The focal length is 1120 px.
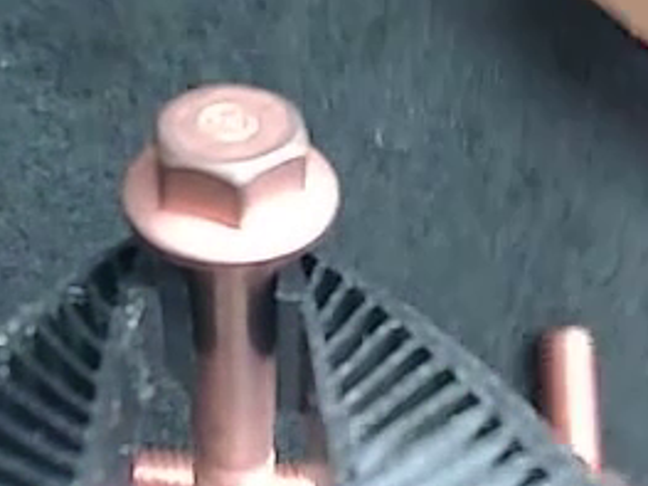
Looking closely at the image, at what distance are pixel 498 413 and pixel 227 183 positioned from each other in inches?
1.22

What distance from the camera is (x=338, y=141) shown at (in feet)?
0.554

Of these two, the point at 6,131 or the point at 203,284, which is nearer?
the point at 203,284

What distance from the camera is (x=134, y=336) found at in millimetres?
110

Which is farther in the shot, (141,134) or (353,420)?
(141,134)

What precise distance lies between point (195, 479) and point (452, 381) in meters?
0.049

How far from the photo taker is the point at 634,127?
0.632 feet

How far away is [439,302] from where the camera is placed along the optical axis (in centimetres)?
17.5

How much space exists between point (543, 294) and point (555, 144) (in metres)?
0.025

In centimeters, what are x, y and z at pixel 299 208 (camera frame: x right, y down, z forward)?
(-0.2, -0.3, 10.7)

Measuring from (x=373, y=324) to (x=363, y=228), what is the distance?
63mm

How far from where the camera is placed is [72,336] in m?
0.106

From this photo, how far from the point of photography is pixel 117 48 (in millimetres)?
155

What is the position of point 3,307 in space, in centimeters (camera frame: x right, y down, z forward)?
(-4.2, 0.8, 14.8)

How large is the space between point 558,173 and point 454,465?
0.331 feet

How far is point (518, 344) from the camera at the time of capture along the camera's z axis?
0.180m

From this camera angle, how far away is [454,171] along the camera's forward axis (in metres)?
0.177

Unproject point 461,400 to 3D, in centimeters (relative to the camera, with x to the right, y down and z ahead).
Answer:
(1.2, 1.3, 9.9)

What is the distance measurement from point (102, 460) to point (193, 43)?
0.080 metres

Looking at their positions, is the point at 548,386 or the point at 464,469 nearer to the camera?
the point at 464,469

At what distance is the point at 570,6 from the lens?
189 mm
